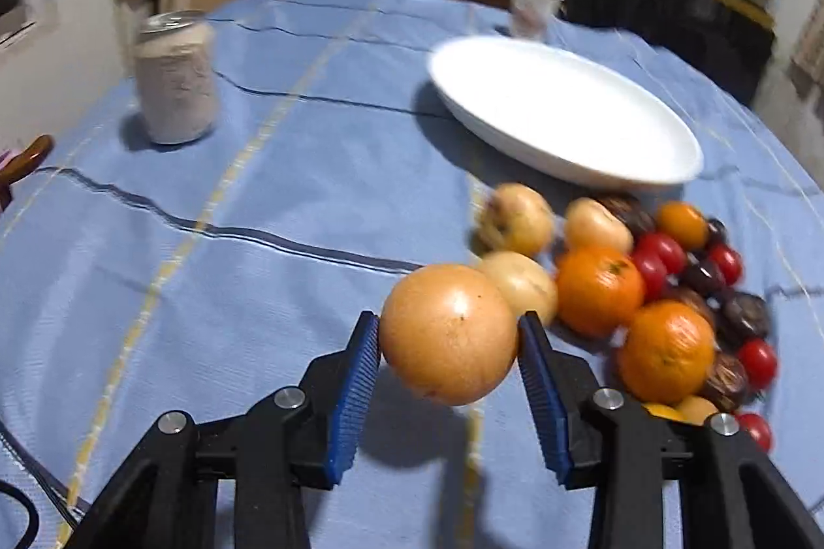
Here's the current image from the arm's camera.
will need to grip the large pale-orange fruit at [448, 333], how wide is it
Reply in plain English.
The true width of the large pale-orange fruit at [448, 333] is 3.8 centimetres.

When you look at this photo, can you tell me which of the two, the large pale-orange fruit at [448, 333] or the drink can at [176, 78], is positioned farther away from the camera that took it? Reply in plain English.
Between the large pale-orange fruit at [448, 333] and the drink can at [176, 78], the one lying at greater depth is the drink can.

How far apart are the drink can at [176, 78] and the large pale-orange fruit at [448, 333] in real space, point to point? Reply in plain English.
Going straight from the drink can at [176, 78] to the large pale-orange fruit at [448, 333] covers 24.3 centimetres.

